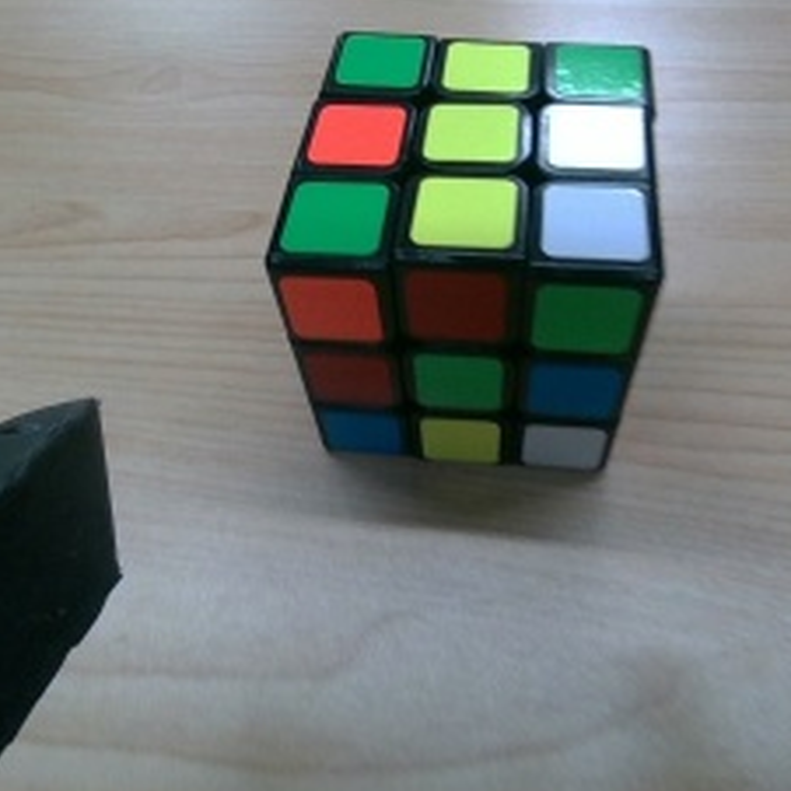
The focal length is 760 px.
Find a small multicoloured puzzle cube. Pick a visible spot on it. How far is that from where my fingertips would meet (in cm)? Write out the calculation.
Where the fingertips would meet: at (457, 425), depth: about 11.2 cm
Small multicoloured puzzle cube: at (463, 253), depth: about 10.9 cm
Forward = object depth - fingertip depth = 10.9 - 11.2 = -0.3 cm
Right of the fingertips: about 0.1 cm
Down from the fingertips: about -2.5 cm
Distance = sqrt(forward^2 + right^2 + down^2) = sqrt((-0.3)^2 + 0.1^2 + (-2.5)^2) = 2.5 cm
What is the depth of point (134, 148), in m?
0.216
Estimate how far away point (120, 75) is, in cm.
23.7
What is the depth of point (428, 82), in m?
0.118
